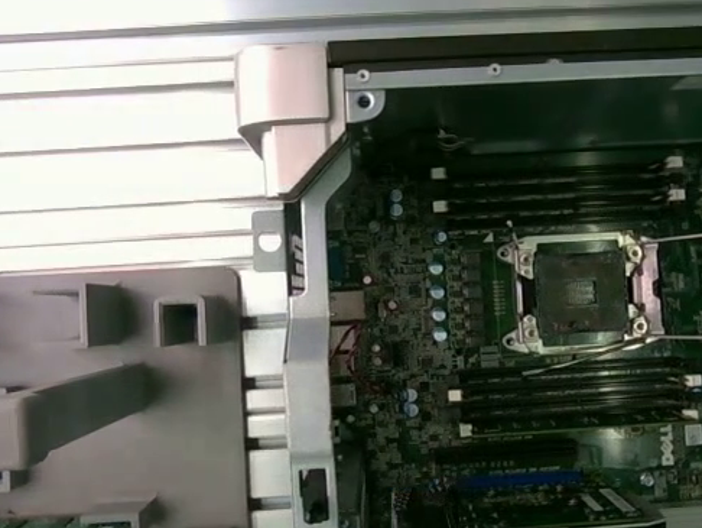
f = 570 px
For this image, determine the depth of point x=617, y=38. (Unit: inches) Roughly is fine.
=> Approximately 8 inches.
what depth is the socket @ x=571, y=291 at
(Unit: inches) Roughly is fine.
=> Roughly 14 inches from the viewpoint.
distance point x=72, y=460 and the socket @ x=571, y=291
(Unit: inches) Roughly is fine.
=> Best guess: 13 inches.
How far is point x=561, y=65 to point x=617, y=38 (inches)? Roughly is fine.
=> It comes to 1 inch.
depth from camera for point x=656, y=340
(Unit: inches) Roughly is fine.
=> Estimated at 14 inches.
Camera distance of the thin green memory stick @ x=13, y=524 (inches)? Roughly is fine.
=> Close to 14 inches.
Who is nearer to the camera, point x=72, y=460 or point x=561, y=65?
=> Point x=561, y=65, it seems.
